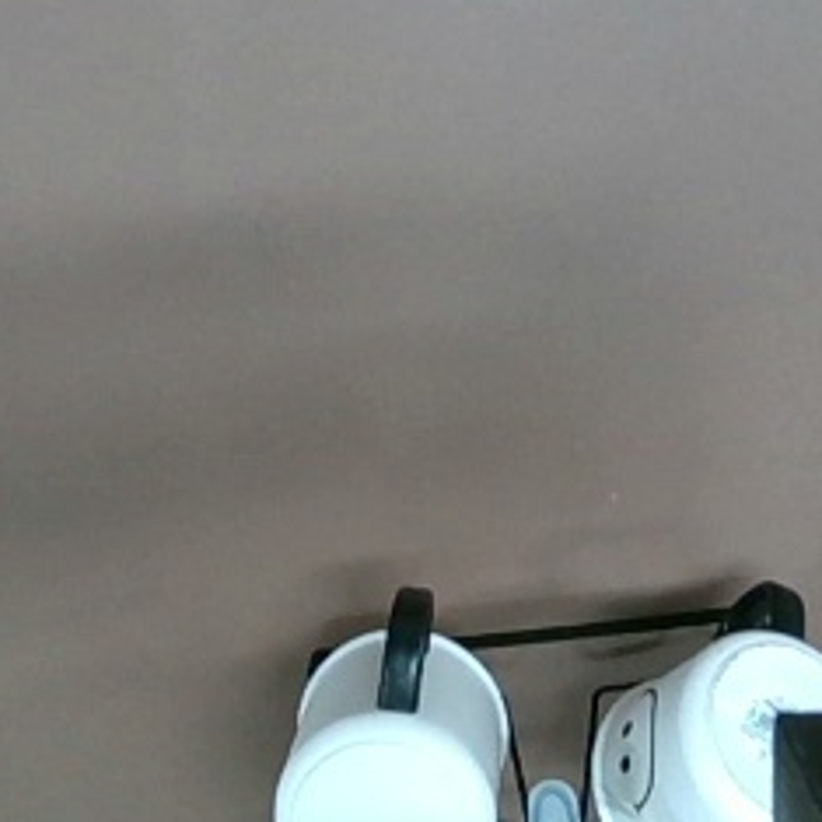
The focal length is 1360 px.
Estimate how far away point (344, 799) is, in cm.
53.4
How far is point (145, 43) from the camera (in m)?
0.619
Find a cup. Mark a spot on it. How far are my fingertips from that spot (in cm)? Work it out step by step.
Where the fingertips would meet: pixel (378, 739), depth ~ 16.4 cm
Cup: pixel (383, 816), depth ~ 53.5 cm
Forward = object depth - fingertip depth = 53.5 - 16.4 = 37.1 cm
Right of the fingertips ~ -2.3 cm
Down from the fingertips ~ 16.6 cm
Straight-line distance = sqrt(forward**2 + right**2 + down**2) = sqrt(37.1**2 + (-2.3)**2 + 16.6**2) = 40.7 cm
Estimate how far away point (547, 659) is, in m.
0.662
